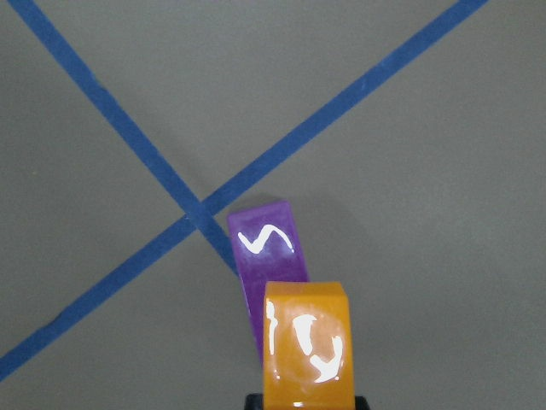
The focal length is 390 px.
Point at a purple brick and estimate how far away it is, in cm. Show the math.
Pixel: (265, 251)
Opposite edges: (243, 284), (306, 268)
Apparent size = sqrt((306 - 243)^2 + (284 - 268)^2) = 65 px
Actual size ≈ 3.1 cm
Distance = focal length * actual size / apparent size = 390 * 3.1 / 65 = 18.6 cm
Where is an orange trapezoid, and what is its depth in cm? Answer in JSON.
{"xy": [306, 342], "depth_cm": 14.2}
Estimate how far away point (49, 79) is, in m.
0.20
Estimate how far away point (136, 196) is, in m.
0.20
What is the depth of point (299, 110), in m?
0.20
